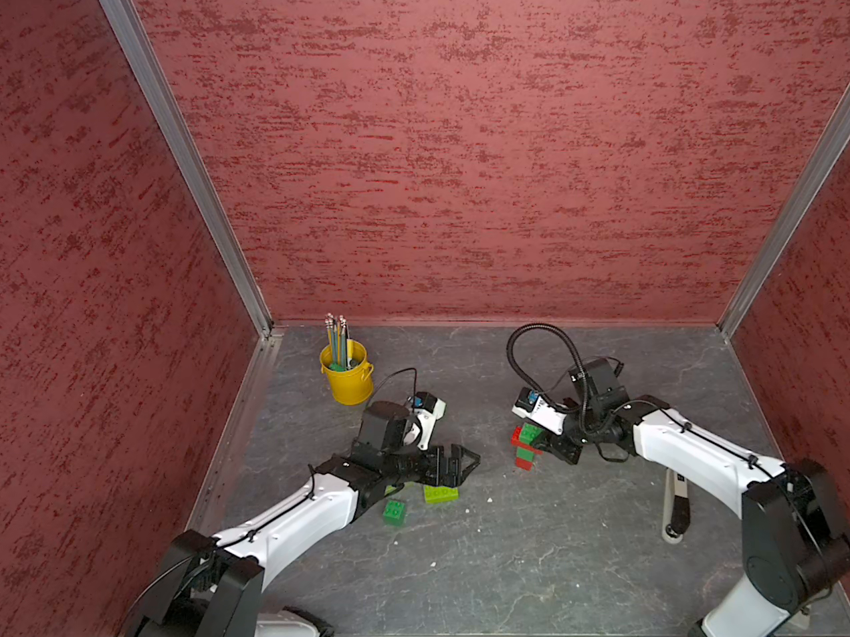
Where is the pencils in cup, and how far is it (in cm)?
(338, 341), 100.8 cm
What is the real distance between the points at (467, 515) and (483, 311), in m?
0.532
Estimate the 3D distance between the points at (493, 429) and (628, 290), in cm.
47.7
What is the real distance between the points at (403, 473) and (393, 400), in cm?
37.2
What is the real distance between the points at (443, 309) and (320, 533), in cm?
76.0
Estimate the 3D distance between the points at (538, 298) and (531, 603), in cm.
68.8
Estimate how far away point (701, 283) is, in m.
1.166
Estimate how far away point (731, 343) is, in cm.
126.5
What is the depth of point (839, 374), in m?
0.896
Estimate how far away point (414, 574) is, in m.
0.850
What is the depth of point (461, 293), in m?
1.174
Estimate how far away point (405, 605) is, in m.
0.818
